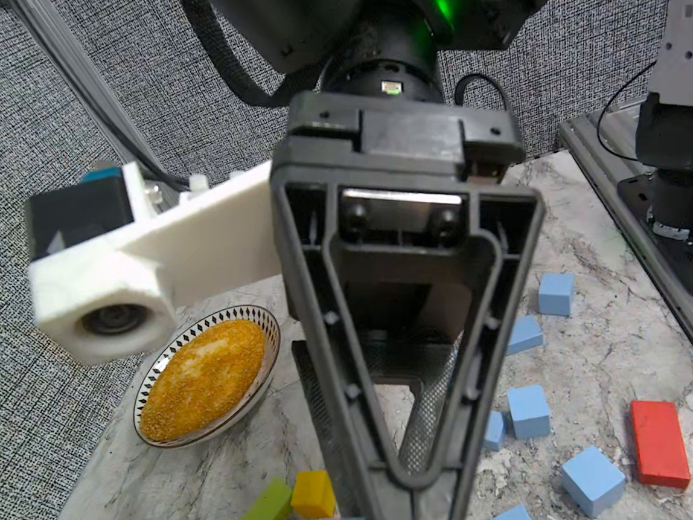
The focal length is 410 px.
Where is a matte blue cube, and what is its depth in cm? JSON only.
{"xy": [592, 478], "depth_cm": 28.7}
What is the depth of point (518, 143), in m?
0.10
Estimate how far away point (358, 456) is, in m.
0.08
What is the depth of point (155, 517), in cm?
42.2
